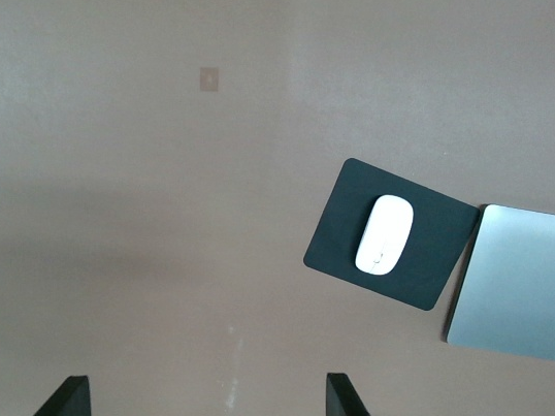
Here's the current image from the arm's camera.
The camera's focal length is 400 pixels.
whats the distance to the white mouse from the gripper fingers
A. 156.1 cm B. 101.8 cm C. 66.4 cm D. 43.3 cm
D
